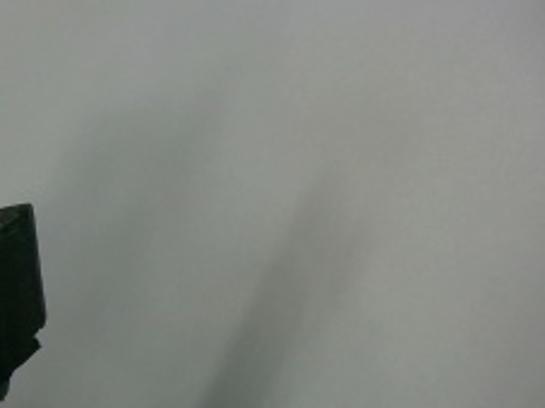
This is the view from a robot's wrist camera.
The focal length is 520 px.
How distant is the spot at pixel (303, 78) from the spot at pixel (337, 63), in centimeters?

Close to 1.9 centimeters.

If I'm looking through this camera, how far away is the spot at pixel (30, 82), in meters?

0.247 meters or so.

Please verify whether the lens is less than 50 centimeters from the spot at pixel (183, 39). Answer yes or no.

yes

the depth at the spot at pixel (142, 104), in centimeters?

Looks like 24.6 centimeters.

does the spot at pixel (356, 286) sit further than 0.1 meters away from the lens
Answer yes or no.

yes

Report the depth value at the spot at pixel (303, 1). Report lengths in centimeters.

About 27.2 centimeters from the camera.

